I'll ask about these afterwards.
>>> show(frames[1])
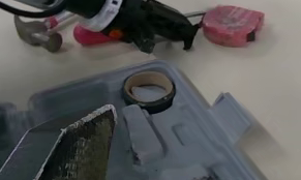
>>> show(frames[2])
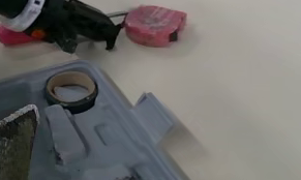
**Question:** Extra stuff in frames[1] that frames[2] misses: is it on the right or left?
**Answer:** Left

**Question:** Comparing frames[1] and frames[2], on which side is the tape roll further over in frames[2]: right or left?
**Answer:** Left

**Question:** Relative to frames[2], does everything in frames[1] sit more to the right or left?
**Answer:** Right

